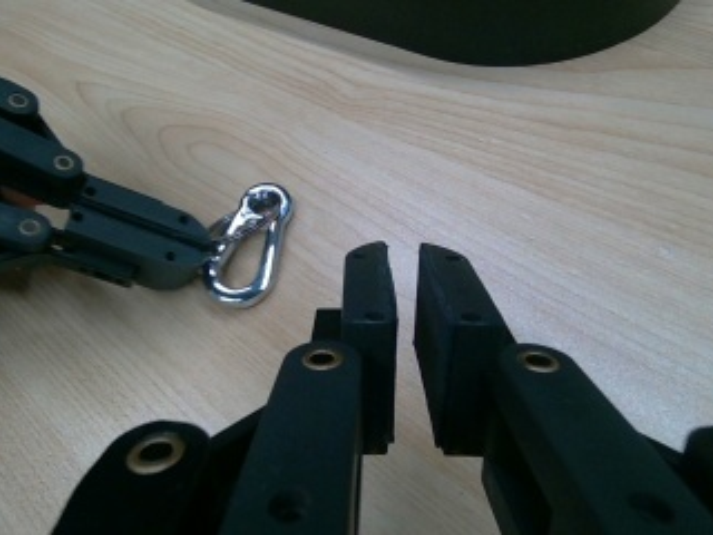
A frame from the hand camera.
1. In this photo, does point (406, 413) lie less than 8 centimetres from the point the shot was taken from? Write 1 for yes and 0 for no.
0
2. What is the distance between the camera and the shiny oval metal carabiner at (250, 246)? No need to be exact. Spell it out.
Seventeen centimetres.
3. Out of point (547, 92) and point (186, 259), which is closer in?
Point (186, 259).
4. Depth of point (208, 239) from the viewer? No need to be exact. Spell it out.
Sixteen centimetres.
